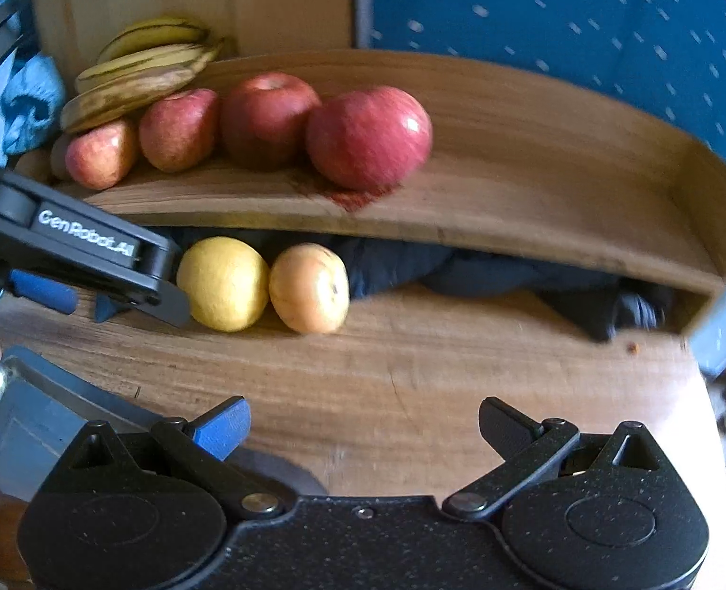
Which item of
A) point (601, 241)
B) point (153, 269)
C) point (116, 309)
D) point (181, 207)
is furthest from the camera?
point (116, 309)

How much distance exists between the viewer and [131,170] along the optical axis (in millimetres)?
230

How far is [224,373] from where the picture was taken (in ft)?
0.63

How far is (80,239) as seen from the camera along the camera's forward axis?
0.264 ft

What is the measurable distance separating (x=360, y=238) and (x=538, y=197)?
0.371ft

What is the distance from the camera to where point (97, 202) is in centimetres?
20.8

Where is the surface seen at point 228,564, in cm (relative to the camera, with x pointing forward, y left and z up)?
(3.8, 2.0, -3.9)

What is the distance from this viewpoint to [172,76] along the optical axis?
177 millimetres

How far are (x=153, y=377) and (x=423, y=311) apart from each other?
0.17m

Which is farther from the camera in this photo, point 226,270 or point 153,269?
point 226,270

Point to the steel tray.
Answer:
(33, 415)

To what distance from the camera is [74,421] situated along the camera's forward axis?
6.21 inches

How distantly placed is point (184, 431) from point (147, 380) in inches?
5.23

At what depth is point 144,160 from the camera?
232 millimetres

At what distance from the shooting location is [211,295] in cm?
18.0

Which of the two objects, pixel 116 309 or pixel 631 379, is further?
pixel 116 309

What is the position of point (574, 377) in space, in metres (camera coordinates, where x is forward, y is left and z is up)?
(0.184, -0.128, -0.048)

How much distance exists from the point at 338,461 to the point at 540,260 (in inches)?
6.44
